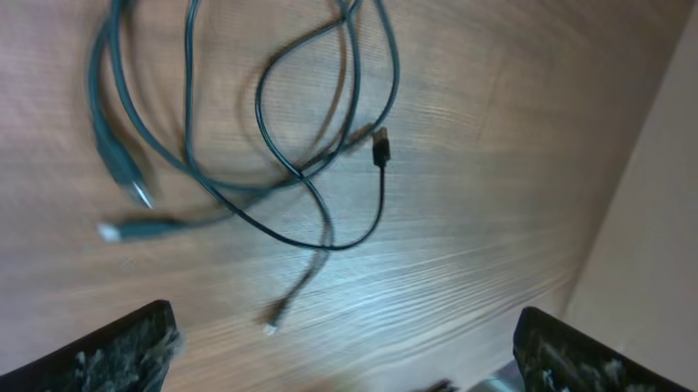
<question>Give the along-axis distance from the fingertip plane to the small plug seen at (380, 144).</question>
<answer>Still 19.1 centimetres.</answer>
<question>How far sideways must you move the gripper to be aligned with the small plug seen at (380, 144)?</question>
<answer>Estimate: 2.3 centimetres to the right.</answer>
